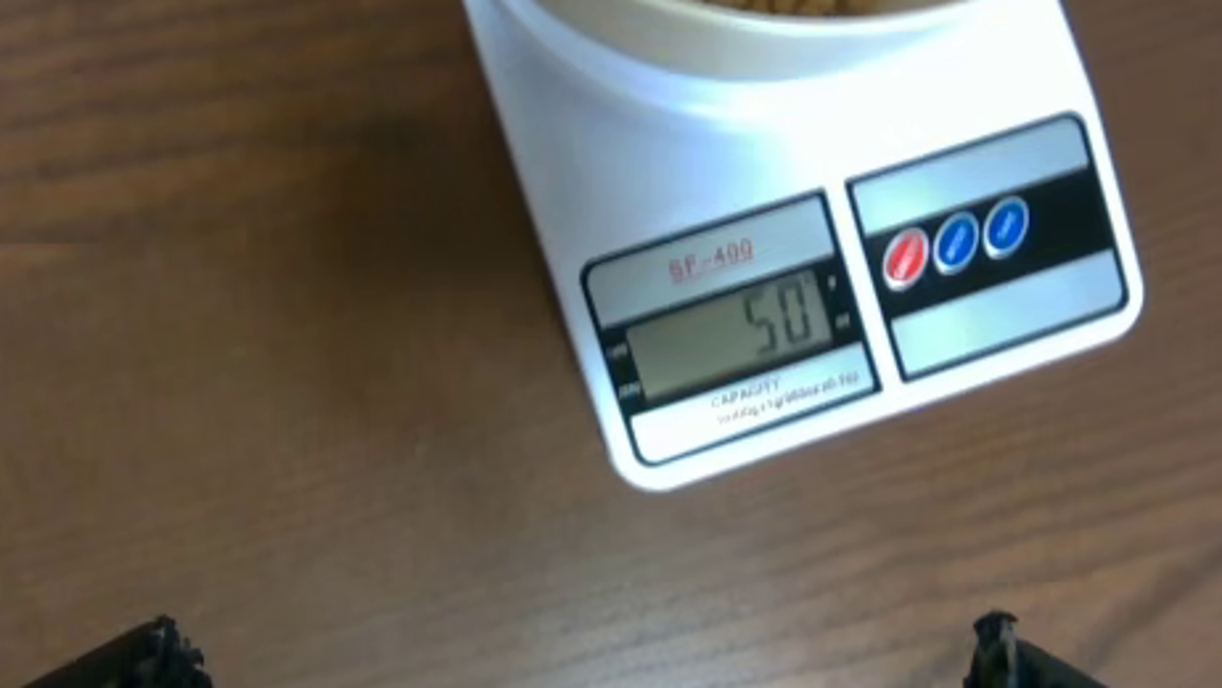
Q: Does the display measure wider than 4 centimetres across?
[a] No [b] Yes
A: a
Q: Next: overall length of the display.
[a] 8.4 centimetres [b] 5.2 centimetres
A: b
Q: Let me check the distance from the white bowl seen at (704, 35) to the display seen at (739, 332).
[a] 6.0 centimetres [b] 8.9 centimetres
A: b
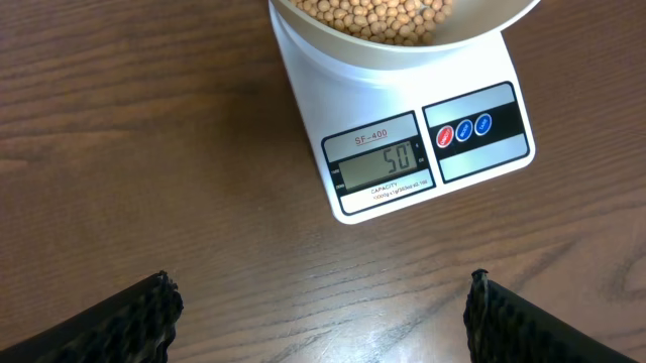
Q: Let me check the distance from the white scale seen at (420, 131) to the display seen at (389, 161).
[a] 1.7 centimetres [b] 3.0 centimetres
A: b
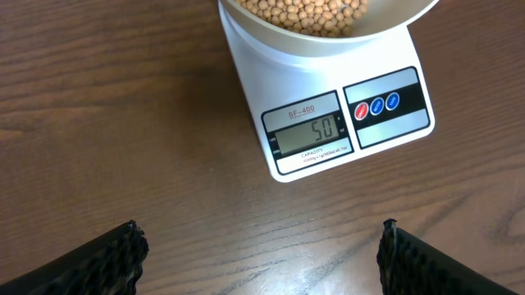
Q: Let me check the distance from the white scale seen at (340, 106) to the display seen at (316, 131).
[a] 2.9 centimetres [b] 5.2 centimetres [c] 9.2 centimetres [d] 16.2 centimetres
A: a
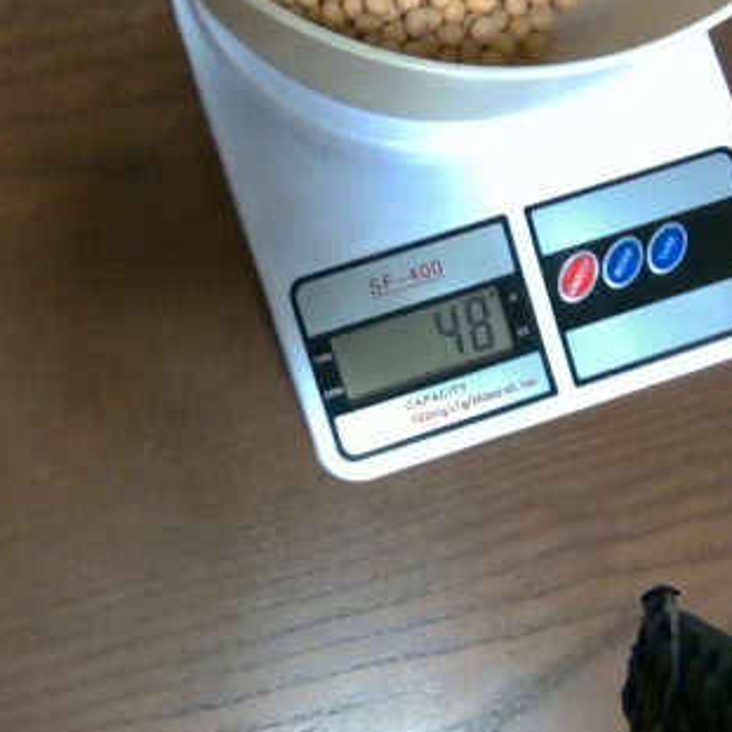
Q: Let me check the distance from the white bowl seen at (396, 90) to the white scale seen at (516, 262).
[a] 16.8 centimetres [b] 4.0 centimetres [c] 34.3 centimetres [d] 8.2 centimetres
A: d
